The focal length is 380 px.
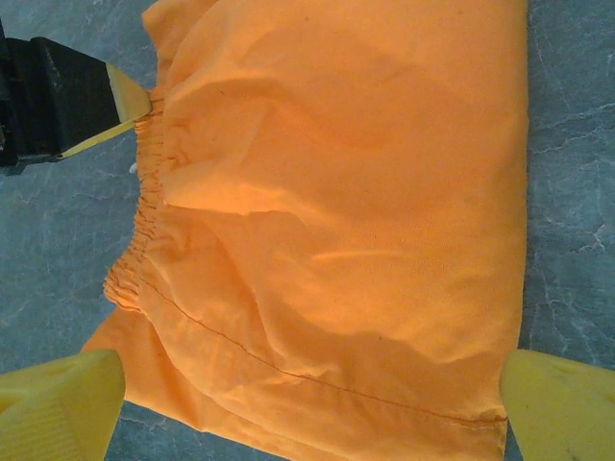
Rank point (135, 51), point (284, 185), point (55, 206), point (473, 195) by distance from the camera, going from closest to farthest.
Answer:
point (473, 195), point (284, 185), point (135, 51), point (55, 206)

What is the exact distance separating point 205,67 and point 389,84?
10.5cm

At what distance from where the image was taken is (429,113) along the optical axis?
15.8cm

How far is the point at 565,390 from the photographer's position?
7.1 cm

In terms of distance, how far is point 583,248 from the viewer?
15.3 cm

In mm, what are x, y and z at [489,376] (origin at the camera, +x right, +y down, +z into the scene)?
(69, 58, 145)

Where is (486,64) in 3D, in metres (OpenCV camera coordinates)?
(0.070, -0.065, 0.149)

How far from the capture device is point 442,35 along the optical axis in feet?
0.507

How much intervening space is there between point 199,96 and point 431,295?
162 mm

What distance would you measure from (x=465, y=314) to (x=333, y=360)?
0.191ft

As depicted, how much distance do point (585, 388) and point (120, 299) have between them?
10.41 inches

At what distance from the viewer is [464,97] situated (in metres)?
0.151

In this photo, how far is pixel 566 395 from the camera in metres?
0.071

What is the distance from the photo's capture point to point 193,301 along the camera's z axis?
0.197 meters

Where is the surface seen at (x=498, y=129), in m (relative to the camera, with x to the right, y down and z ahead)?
(0.073, -0.038, 0.146)

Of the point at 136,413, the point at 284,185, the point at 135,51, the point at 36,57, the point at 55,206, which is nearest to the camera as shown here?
the point at 284,185

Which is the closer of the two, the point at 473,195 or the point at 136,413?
the point at 473,195

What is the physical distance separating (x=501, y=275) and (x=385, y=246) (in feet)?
0.150

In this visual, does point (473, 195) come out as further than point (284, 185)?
No

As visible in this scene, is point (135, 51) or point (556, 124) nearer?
point (556, 124)

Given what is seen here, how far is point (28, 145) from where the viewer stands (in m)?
0.202

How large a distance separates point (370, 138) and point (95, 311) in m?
0.300

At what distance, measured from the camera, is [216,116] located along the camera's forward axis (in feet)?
0.680
